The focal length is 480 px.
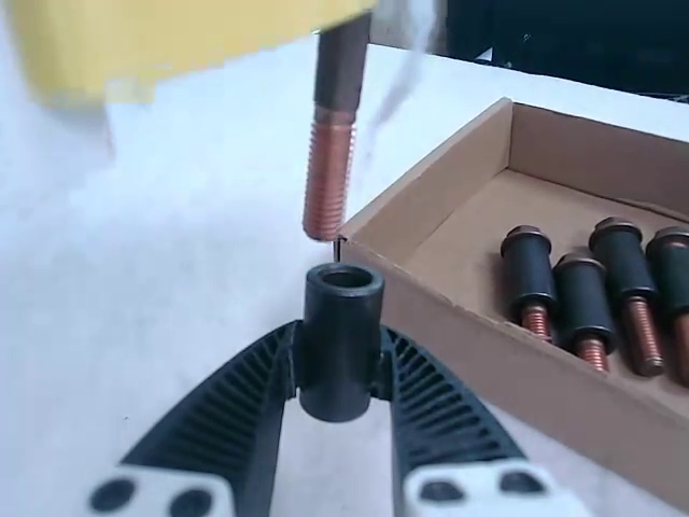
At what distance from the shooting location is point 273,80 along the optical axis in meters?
0.411

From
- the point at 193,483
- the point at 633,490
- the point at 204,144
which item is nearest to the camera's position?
the point at 193,483

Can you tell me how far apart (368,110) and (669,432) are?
0.941 feet

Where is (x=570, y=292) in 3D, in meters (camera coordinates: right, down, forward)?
(0.090, 0.014, 0.203)

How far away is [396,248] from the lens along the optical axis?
0.231 meters

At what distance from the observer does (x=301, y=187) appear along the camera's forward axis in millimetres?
297

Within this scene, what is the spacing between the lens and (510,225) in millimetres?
258

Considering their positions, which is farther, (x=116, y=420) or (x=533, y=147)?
(x=533, y=147)

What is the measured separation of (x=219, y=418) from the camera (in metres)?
0.091

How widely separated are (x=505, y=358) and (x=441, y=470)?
0.100 meters

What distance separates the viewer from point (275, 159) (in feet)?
1.045

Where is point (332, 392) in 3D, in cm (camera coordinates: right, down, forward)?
(-0.6, 3.3, 12.0)

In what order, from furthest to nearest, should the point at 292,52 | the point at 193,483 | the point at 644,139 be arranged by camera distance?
the point at 292,52 > the point at 644,139 > the point at 193,483

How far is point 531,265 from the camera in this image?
0.211m

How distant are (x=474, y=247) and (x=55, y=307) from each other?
199 mm

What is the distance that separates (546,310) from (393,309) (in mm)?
63

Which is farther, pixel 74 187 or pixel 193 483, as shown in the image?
pixel 74 187

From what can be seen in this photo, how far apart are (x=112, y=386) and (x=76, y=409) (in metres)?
0.014

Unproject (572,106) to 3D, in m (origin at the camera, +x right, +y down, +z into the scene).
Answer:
(0.161, -0.113, 0.361)

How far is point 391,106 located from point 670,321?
245mm

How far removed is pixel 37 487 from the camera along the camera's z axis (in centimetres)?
16.1

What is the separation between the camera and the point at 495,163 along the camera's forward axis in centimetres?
28.4

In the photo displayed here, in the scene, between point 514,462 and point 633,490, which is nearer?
point 514,462
